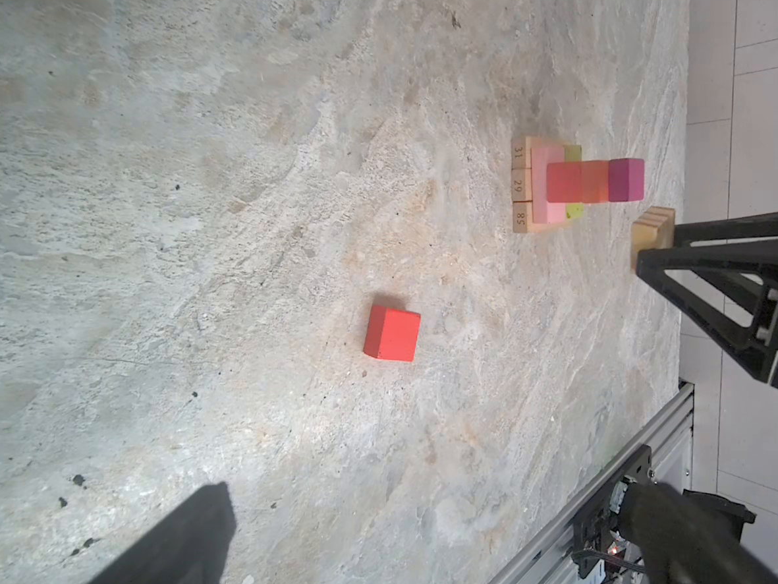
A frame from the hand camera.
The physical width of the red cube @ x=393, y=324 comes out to 3.2 cm.
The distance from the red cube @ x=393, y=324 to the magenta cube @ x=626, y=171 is 22.2 cm.
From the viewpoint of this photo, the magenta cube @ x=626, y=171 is 35.5 cm away.
